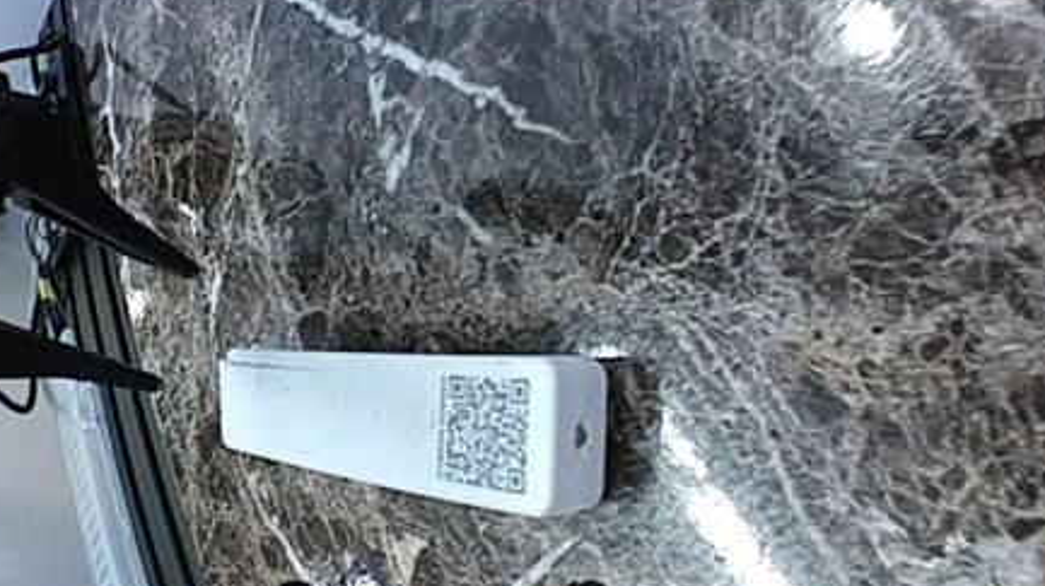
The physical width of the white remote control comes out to 0.034 metres.
